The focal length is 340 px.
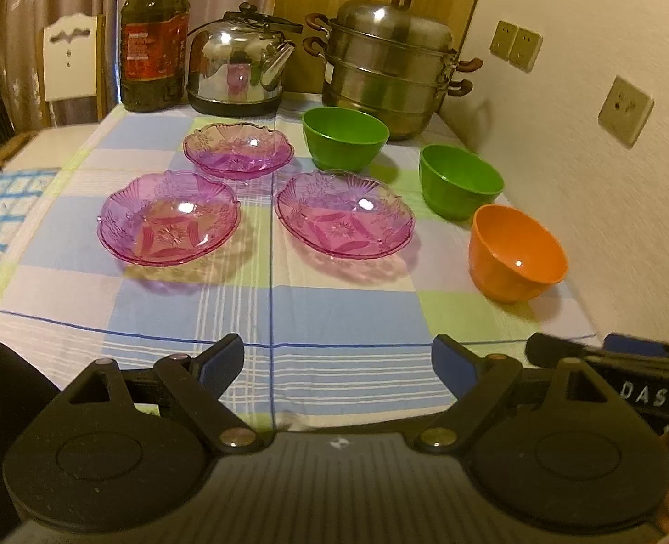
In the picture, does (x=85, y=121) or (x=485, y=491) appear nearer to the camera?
(x=485, y=491)

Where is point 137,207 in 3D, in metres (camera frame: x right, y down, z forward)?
(-0.272, -0.085, 0.409)

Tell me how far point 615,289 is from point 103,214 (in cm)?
72.1

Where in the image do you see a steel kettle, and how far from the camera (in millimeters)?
(238, 64), 590 millimeters

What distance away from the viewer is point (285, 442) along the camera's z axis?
0.196 ft

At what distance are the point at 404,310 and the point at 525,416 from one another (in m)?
0.337

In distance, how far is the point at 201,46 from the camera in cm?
56.5

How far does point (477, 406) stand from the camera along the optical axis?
7.1 cm

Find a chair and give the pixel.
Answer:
(70, 59)

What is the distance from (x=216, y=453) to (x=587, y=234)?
59.2 cm

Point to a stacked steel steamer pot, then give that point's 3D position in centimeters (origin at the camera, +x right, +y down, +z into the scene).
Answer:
[391,64], at (11.0, -39.9, 56.5)

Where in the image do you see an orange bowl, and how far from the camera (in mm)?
[516, 252], 467 mm

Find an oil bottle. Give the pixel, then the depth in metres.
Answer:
(154,43), 0.514 metres

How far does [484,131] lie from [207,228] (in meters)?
0.668

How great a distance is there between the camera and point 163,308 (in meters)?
0.337

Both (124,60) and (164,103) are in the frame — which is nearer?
(124,60)

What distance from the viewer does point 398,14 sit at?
0.513m

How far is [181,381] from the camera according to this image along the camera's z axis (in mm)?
81

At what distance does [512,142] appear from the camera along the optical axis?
622 millimetres

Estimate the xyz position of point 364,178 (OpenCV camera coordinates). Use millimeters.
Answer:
(46, -141, 503)

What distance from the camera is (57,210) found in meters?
0.389
